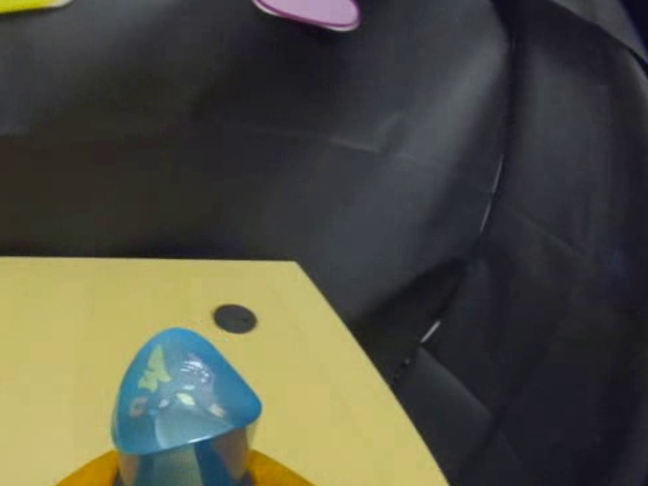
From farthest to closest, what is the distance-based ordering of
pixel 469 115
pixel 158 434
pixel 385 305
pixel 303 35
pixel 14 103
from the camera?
pixel 385 305
pixel 469 115
pixel 303 35
pixel 14 103
pixel 158 434

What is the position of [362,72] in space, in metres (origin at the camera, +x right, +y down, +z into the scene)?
(0.073, -0.277, 0.571)

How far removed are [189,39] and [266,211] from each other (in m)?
0.295

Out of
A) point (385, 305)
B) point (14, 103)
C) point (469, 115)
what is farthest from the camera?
point (385, 305)

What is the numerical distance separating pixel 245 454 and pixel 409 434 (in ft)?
1.068

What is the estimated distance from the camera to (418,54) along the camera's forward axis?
599mm

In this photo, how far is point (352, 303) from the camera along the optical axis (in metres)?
0.756

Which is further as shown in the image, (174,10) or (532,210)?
(532,210)

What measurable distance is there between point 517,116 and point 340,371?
0.622 metres

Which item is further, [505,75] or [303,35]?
[505,75]

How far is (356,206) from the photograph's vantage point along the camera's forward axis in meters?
0.663

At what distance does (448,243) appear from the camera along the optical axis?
0.779 m

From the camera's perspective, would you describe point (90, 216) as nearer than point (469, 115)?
Yes

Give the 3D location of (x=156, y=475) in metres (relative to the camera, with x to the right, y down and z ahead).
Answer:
(-0.035, 0.063, 0.079)

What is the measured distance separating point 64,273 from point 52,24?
37.9cm

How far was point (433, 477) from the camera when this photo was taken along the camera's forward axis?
12.64 inches

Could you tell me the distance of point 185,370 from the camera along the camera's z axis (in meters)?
0.094

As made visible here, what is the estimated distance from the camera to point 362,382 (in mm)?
426

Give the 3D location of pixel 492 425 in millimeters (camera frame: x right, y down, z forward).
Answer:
(361, 378, 710)

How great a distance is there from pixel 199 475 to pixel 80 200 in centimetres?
52.1

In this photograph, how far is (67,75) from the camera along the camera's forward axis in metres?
0.406

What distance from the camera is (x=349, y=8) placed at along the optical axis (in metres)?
0.504

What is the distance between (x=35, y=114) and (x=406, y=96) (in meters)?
0.532
